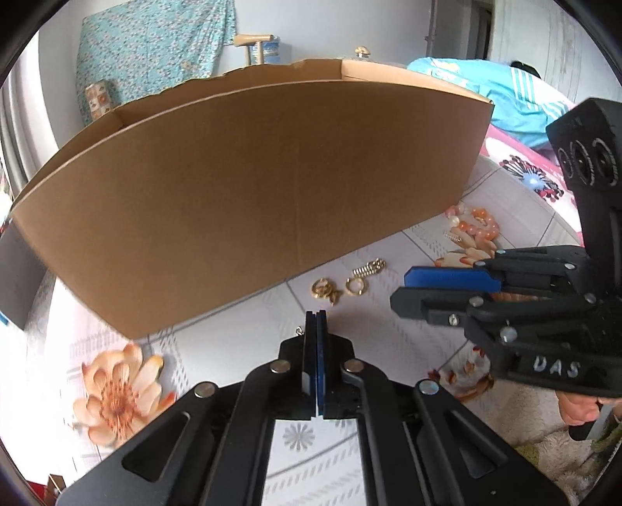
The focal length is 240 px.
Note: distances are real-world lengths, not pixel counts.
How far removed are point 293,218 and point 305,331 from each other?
5.1cm

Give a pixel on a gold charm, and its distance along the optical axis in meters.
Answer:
(325, 290), 0.141 meters

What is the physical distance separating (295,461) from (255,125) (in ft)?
0.454

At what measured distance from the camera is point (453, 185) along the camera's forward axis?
16.1cm

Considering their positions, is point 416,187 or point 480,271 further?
point 416,187

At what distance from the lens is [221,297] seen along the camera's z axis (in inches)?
4.99

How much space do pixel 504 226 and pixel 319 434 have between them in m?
0.237

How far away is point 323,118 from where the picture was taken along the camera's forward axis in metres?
0.076

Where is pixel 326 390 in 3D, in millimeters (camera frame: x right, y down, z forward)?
(5, 41, 70)

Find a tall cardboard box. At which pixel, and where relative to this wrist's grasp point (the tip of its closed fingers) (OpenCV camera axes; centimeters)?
(253, 186), offset (-2.2, -6.4, -4.4)

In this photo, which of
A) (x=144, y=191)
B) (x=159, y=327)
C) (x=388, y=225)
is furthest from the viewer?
(x=388, y=225)

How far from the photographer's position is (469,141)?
0.416 feet

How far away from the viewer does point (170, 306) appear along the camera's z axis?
11.1 cm

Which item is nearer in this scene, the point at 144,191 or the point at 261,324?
the point at 144,191

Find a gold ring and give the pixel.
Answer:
[355,285]

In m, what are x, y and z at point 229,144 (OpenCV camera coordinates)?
(-0.027, -0.039, 0.068)

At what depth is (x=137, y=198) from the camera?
0.064 metres

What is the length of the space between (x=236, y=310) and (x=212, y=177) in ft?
0.271

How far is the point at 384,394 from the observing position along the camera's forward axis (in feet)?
0.203

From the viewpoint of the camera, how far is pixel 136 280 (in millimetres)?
88
